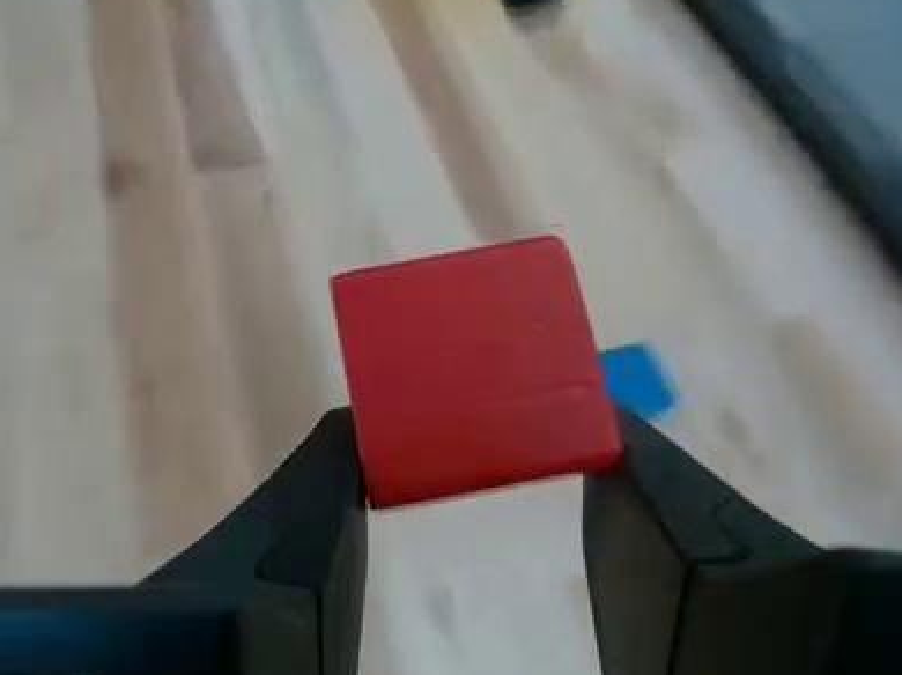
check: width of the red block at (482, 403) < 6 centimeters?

Yep.

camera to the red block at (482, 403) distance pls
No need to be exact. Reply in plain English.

Estimated at 9 centimeters.

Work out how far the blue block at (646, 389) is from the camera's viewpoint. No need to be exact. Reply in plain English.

I'd estimate 31 centimeters.

